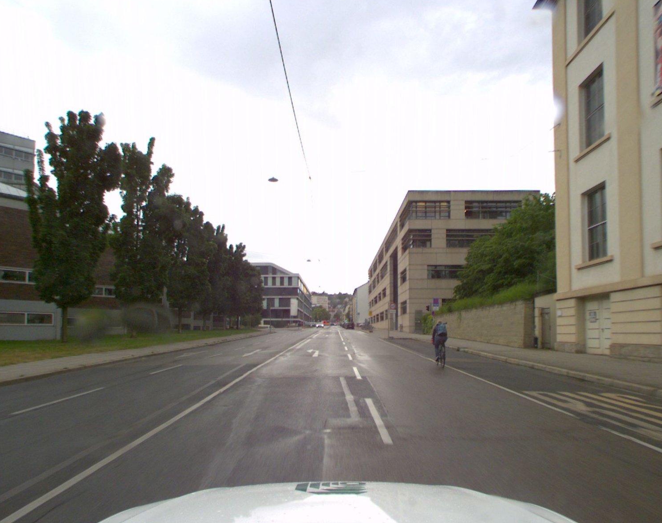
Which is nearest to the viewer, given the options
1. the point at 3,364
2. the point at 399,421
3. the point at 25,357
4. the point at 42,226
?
the point at 399,421

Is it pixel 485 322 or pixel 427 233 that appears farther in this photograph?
pixel 427 233

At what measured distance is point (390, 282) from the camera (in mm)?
73458

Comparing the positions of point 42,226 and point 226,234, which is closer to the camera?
point 42,226

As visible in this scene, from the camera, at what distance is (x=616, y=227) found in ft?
55.0

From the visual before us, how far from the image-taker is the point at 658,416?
6835mm

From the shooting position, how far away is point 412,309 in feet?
176

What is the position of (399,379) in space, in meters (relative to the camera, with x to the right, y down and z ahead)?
(1.75, 3.00, 10.70)

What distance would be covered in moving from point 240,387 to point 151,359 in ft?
33.9

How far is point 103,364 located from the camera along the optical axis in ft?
54.3

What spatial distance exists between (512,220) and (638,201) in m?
20.6

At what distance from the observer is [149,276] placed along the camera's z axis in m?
34.5

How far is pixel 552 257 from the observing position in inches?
968

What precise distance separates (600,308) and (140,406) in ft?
58.3

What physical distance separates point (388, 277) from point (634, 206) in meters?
60.9

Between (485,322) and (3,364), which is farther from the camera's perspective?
(485,322)

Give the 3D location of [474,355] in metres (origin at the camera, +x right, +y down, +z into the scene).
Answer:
(6.72, 4.42, 19.89)

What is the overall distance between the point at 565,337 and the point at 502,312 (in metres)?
6.18

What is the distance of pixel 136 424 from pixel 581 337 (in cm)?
1852

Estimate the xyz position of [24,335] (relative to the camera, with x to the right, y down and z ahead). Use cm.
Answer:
(-2086, 499, 2846)

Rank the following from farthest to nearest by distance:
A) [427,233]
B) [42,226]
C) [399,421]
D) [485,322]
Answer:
[427,233], [485,322], [42,226], [399,421]

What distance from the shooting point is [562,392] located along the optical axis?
9.16 m

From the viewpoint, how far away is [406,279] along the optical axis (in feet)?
199
